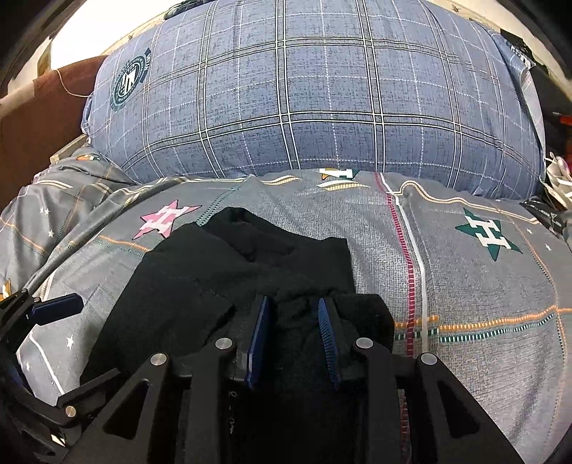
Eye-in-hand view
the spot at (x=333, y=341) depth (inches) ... 3
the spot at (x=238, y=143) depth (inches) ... 14
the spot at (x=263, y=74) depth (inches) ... 12
